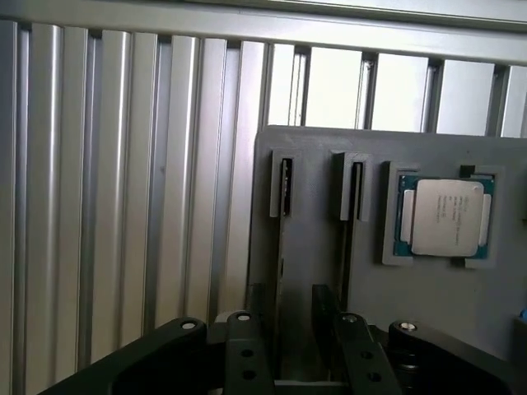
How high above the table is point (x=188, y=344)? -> Its height is 105 mm.
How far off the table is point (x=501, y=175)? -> Its height is 19 mm.
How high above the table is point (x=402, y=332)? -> Its height is 101 mm.
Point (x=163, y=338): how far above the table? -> Its height is 106 mm.
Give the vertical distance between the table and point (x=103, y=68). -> It's 0 mm up.
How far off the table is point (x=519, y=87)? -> It's 0 mm up.
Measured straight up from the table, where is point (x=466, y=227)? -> It's 22 mm up.
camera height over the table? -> The camera is at 196 mm.
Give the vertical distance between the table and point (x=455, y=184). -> Its height is 23 mm.
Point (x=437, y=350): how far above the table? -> It's 110 mm up.
